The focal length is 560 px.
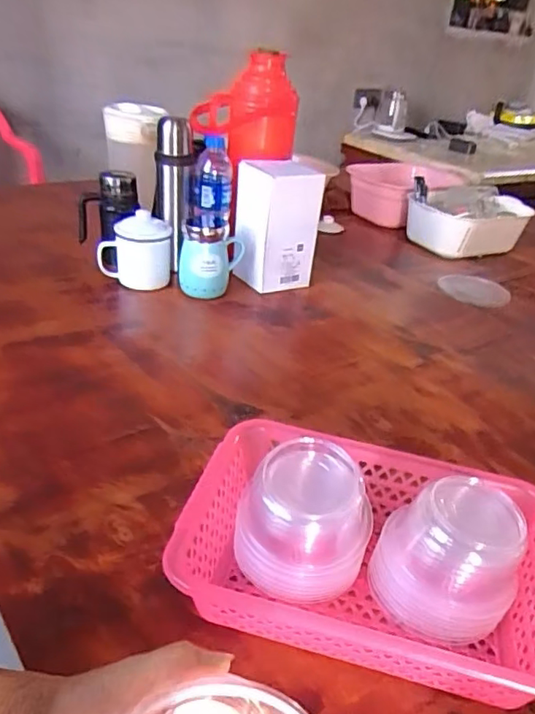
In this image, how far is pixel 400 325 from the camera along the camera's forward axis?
984mm

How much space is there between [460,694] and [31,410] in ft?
1.77

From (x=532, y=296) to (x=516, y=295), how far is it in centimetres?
5.3

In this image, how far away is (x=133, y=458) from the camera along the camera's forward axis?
598 mm

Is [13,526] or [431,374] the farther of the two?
[431,374]

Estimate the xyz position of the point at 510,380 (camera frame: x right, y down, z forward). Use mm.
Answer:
(362, 38, 836)

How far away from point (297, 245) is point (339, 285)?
13.6 centimetres

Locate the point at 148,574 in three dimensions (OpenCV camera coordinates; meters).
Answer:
(-0.105, 0.191, 0.468)

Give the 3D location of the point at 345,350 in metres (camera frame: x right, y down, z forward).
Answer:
(0.121, -0.008, 0.873)

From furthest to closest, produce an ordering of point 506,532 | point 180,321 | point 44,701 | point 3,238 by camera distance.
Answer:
point 3,238, point 180,321, point 506,532, point 44,701

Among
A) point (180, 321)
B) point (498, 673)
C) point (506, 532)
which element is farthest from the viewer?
point (180, 321)

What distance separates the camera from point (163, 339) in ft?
2.80

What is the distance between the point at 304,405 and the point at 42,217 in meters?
0.83

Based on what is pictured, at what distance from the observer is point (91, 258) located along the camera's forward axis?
103.3 centimetres

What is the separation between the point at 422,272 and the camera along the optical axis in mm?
1307

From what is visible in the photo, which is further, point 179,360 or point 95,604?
point 179,360

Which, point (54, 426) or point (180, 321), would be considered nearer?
point (54, 426)

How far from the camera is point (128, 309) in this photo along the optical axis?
0.94m

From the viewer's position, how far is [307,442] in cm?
46.8

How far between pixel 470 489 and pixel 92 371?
0.50 metres

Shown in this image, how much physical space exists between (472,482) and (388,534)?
0.278 ft

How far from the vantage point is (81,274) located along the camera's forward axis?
1014 mm

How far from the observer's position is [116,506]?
0.54 m
